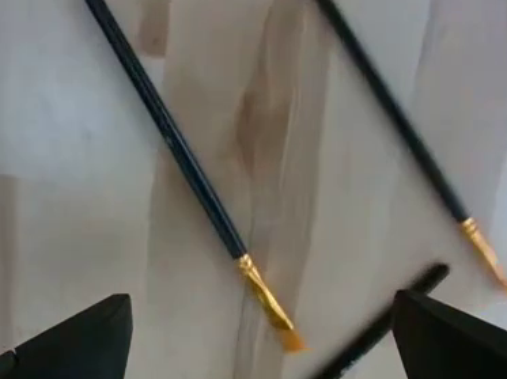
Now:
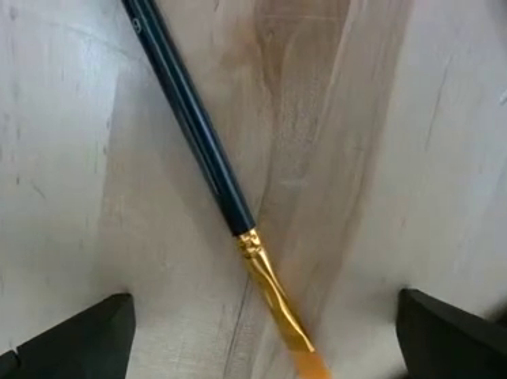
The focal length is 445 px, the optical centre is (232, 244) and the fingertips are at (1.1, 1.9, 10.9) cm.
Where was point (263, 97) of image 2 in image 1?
[244, 174]
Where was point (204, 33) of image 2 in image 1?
[206, 140]
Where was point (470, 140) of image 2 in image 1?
[369, 186]
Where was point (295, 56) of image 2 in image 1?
[261, 149]
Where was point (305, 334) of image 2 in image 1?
[288, 319]
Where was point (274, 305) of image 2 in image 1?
[265, 303]
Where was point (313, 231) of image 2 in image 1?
[284, 251]
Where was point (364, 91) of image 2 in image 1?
[304, 165]
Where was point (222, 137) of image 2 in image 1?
[221, 199]
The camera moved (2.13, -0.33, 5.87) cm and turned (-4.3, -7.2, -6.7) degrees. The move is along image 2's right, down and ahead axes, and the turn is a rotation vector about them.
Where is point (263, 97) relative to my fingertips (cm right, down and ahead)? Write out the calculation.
In image 1: (244, 174)
Lens distortion: small
With the camera's turn undone = (244, 174) rotated by (4.3, 7.2, 6.7) degrees = (311, 143)
Parallax in x = 311 - 263 = 48 px
Pixels from centre = 311 - 232 = 79 px
Depth = (focal length × move right - pixels from centre × move ahead) / parallax = (445 × 2.13 - 79 × 5.87) / 48 = (947.85 - 463.73) / 48 = 484.12 / 48 = 10.1 cm
Right of the camera = (x - centre x) × depth / focal length = (263 - 232) × 10.1 / 445 = 0.7 cm
Down from the camera = (y - centre y) × depth / focal length = (97 - 244) × 10.1 / 445 = -3.3 cm
Offset = (right, down, depth) - fingertips = (0.7, -3.3, 10.1) - (1.1, 1.9, 10.9) = (-0.4, -5.2, -0.8) cm
Between the fingers? no
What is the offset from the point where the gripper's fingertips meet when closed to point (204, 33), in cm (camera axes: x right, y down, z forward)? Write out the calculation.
In image 1: (206, 140)
Lens distortion: small
With the camera's turn undone = (206, 140) rotated by (4.3, 7.2, 6.7) degrees = (277, 105)
Parallax in x = 277 - 204 = 73 px
Pixels from centre = 277 - 232 = 45 px
Depth = (focal length × move right - pixels from centre × move ahead) / parallax = (445 × 2.13 - 45 × 5.87) / 73 = (947.85 - 264.15) / 73 = 683.7 / 73 = 9.4 cm
Right of the camera = (x - centre x) × depth / focal length = (204 - 232) × 9.4 / 445 = -0.6 cm
Down from the camera = (y - centre y) × depth / focal length = (33 - 244) × 9.4 / 445 = -4.5 cm
Offset = (right, down, depth) - fingertips = (-0.6, -4.5, 9.4) - (1.1, 1.9, 10.9) = (-1.7, -6.4, -1.5) cm
Between the fingers? no
